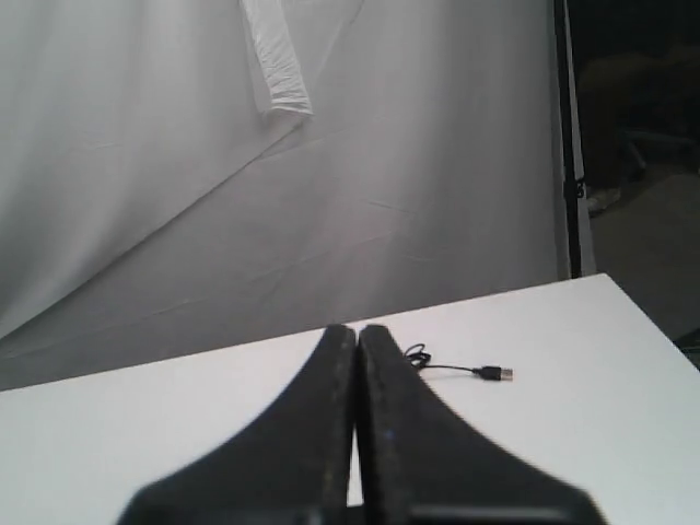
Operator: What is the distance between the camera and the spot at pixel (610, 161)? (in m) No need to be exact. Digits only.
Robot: 2.38
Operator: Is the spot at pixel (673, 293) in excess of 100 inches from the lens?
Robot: No
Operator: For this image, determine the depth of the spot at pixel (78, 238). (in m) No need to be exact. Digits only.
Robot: 1.09
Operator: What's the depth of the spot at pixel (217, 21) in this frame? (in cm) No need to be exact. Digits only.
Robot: 93
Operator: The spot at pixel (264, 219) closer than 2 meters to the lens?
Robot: Yes
